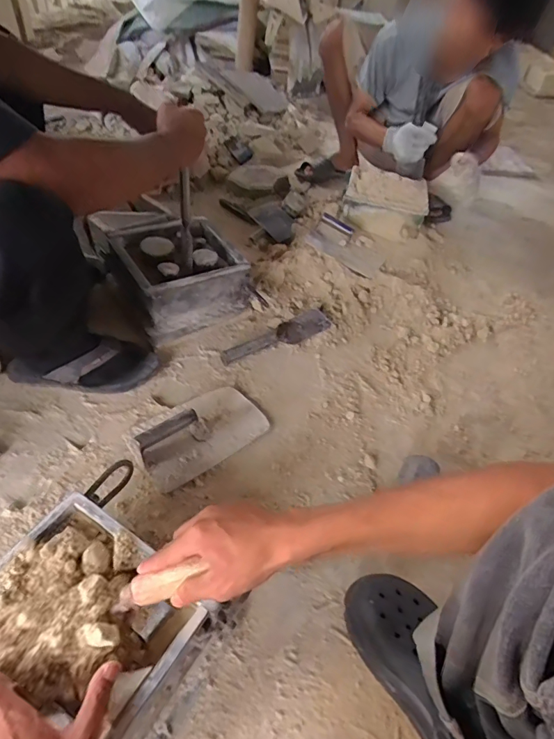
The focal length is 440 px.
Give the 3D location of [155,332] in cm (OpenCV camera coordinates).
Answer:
(-25.3, -7.6, 91.7)

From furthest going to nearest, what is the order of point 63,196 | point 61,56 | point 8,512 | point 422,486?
point 61,56
point 8,512
point 63,196
point 422,486

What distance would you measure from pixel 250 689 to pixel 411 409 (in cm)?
57.2

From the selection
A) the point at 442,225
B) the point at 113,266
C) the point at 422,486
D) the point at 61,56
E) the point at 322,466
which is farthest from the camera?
the point at 61,56

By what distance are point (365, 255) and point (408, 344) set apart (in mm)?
348

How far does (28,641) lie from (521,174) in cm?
234.1

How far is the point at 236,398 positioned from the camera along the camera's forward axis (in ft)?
2.73

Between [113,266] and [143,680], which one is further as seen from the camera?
[113,266]

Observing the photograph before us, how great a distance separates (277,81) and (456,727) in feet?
7.43

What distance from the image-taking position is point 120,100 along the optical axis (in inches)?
30.59

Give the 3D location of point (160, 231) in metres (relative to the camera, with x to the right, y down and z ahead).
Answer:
(-0.260, -0.308, 0.981)

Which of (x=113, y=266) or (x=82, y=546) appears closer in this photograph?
(x=82, y=546)

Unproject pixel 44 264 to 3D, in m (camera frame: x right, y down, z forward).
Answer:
(-0.251, -0.114, 0.476)

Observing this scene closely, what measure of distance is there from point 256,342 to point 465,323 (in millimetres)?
538

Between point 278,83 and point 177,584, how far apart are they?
2.15m

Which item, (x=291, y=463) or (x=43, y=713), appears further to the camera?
(x=291, y=463)

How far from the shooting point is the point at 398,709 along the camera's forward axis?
531 millimetres

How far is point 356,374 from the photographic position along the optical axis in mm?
943

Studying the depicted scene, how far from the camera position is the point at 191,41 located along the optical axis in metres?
2.09

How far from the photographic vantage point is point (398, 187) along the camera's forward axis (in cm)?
121.2

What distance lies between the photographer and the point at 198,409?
808mm

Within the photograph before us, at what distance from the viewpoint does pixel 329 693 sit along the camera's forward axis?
0.54 meters

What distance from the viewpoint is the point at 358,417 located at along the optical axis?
2.854 feet
